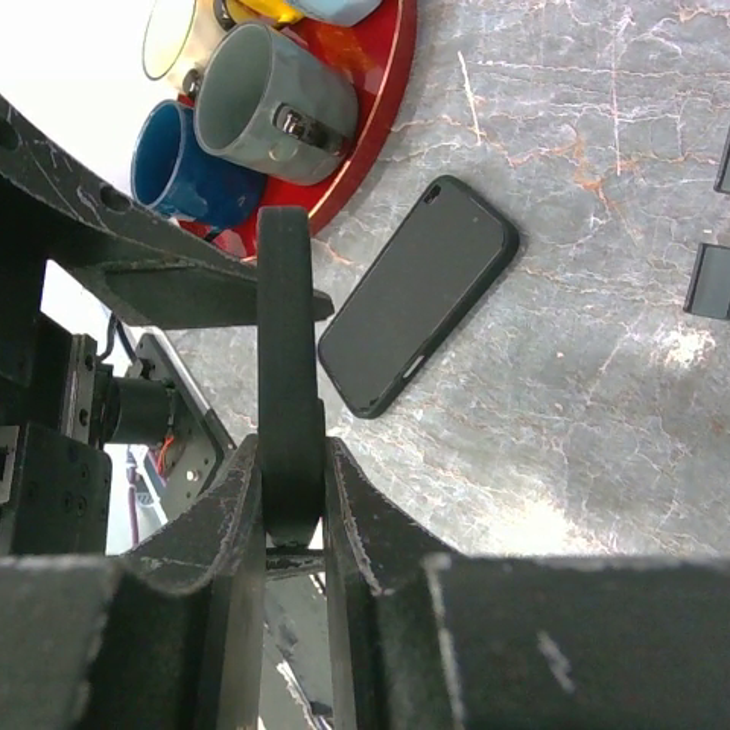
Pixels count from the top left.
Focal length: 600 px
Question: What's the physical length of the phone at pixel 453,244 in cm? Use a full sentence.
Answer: Measured end to end, the phone at pixel 453,244 is approximately 14.9 centimetres.

